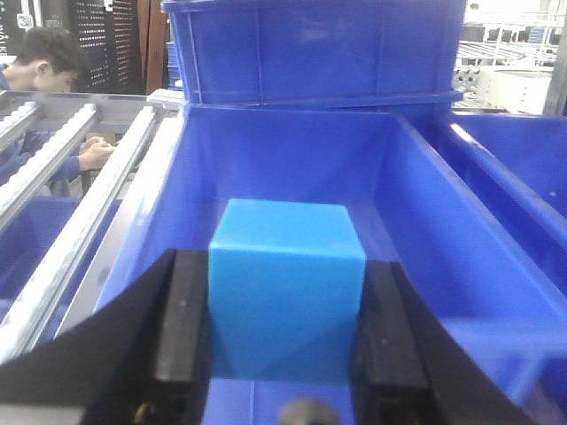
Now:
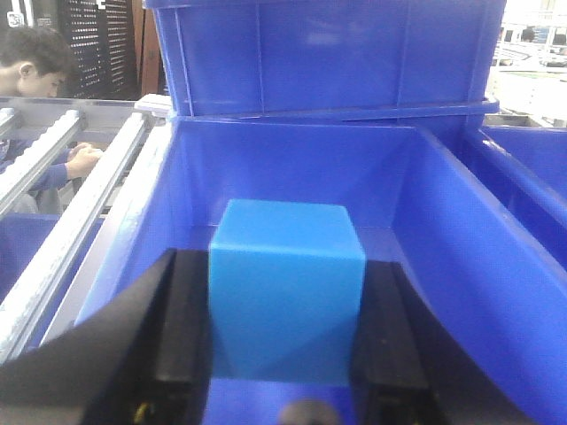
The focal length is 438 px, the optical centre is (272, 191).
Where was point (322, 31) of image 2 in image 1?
[312, 31]
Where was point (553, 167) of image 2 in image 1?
[514, 149]
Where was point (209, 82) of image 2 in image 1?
[216, 75]
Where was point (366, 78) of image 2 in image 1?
[350, 71]
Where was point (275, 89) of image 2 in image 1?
[272, 81]
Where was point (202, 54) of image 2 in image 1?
[210, 50]
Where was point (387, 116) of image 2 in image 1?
[368, 104]
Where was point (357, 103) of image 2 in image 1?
[343, 92]
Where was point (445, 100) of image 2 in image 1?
[418, 90]
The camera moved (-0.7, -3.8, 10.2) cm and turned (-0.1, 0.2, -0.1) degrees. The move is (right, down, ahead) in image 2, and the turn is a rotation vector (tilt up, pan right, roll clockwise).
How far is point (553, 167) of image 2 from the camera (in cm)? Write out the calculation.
In image 1: (514, 149)
Lens distortion: small
Without the rotation = (514, 149) rotated by (0.1, -0.2, 0.1) degrees = (512, 149)
Parallax in x = 512 - 553 = -41 px
Pixels from centre = 512 - 272 = 240 px
Depth = (focal length * move right - pixels from centre * move ahead) / parallax = (438 * (-0.7) - 240 * 10.2) / (-41) = (-306.6 - 2448) / (-41) = -2754.6 / (-41) = 67.2 cm
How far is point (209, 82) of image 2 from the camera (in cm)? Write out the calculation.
In image 1: (216, 75)
Lens distortion: small
Without the rotation = (216, 75) rotated by (0.1, -0.2, 0.1) degrees = (215, 74)
Parallax in y = 74 - 82 = -8 px, too small to triangulate
Depth: about 58.7 cm
